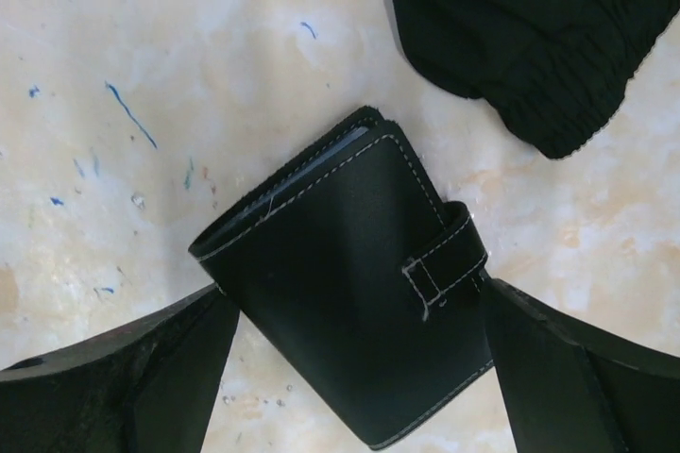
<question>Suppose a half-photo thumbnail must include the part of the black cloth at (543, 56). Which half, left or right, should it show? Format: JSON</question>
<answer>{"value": "right"}</answer>
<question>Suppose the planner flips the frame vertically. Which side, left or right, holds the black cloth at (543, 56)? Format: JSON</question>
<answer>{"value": "right"}</answer>
